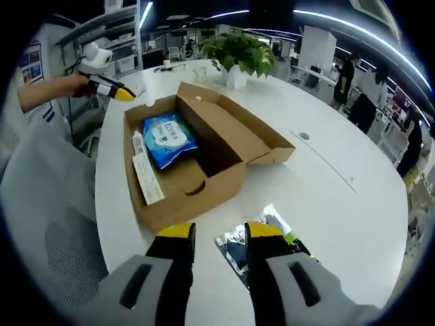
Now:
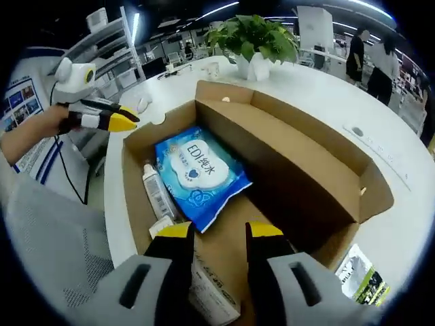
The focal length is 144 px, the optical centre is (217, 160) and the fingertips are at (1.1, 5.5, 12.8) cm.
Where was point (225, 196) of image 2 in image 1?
[179, 150]
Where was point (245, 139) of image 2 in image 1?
[202, 125]
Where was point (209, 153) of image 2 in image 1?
[177, 129]
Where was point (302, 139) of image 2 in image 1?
[243, 131]
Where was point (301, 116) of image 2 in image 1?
[249, 117]
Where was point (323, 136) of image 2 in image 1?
[261, 131]
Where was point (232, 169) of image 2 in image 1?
[188, 139]
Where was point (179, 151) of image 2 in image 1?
[159, 126]
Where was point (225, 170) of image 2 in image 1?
[184, 139]
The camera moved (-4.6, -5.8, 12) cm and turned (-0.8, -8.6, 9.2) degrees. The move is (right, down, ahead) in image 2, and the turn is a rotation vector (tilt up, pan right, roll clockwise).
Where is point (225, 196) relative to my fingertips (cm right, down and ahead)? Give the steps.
In image 1: (179, 150)
Lens distortion: small
Corrected for the turn = (179, 150) rotated by (0.8, 8.6, -9.2) degrees = (200, 153)
Shift in y = 153 − 196 = -43 px
Pixels from centre = 153 − 160 = -7 px
Depth = (focal length × move down − pixels from centre × move ahead) / shift = (144 × (-5.8) − (-7) × 12) / (-43) = (-835.2 − (-84)) / (-43) = -751.2 / (-43) = 17.5 cm
Right of the camera = (x − centre x) × depth / focal length = (225 − 217) × 17.5 / 144 = 1.0 cm
Down from the camera = (y − centre y) × depth / focal length = (196 − 160) × 17.5 / 144 = 4.4 cm
Offset = (right, down, depth) − fingertips = (1.0, 4.4, 17.5) − (1.1, 5.5, 12.8) = (-0.1, -1.1, 4.7) cm
Would the fingertips close on that exact spot? no
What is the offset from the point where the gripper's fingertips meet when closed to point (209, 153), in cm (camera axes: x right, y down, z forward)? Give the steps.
In image 1: (177, 129)
Lens distortion: too large to triangulate
Depth ≈ 23.2 cm
Right of the camera = (x − centre x) × depth / focal length = (209 − 217) × 23.2 / 144 = -1.3 cm
Down from the camera = (y − centre y) × depth / focal length = (153 − 160) × 23.2 / 144 = -1.1 cm
Offset = (right, down, depth) − fingertips = (-1.3, -1.1, 23.2) − (1.1, 5.5, 12.8) = (-2.4, -6.6, 10.4) cm
Would the fingertips close on that exact spot? no
